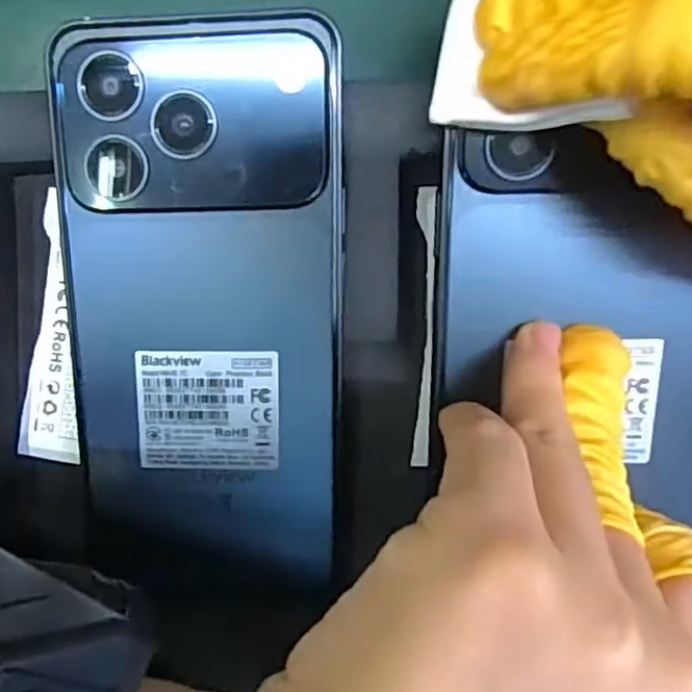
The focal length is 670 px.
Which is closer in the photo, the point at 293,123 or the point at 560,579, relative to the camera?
the point at 560,579

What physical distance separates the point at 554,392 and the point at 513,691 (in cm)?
7.6

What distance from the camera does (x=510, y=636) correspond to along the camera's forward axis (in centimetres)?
11.1

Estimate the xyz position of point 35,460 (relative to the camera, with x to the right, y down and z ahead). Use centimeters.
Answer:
(-9.8, 3.6, 20.0)

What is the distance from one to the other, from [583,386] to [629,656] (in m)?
0.073

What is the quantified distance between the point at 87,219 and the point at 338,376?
8.0 cm

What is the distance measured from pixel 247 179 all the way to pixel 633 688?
129 mm

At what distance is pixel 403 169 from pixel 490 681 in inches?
4.79

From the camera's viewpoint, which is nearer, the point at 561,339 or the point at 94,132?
the point at 94,132

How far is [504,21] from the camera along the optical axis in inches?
5.78

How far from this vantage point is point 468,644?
110mm

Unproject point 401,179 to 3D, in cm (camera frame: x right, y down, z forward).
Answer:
(1.4, -4.5, 18.2)

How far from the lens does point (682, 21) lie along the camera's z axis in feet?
0.378

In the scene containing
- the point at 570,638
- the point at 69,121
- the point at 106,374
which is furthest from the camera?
the point at 106,374

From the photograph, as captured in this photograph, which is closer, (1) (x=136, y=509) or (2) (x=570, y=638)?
(2) (x=570, y=638)

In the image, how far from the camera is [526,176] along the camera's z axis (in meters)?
0.174

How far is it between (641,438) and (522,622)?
0.334 feet

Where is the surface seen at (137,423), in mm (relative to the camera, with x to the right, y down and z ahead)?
(-60, 22, 186)

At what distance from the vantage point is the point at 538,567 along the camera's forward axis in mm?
115

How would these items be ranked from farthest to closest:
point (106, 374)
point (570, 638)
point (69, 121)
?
point (106, 374) → point (69, 121) → point (570, 638)

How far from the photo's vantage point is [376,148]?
18.0 cm

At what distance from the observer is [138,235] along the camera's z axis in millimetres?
173

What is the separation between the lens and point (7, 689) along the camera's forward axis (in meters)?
0.080
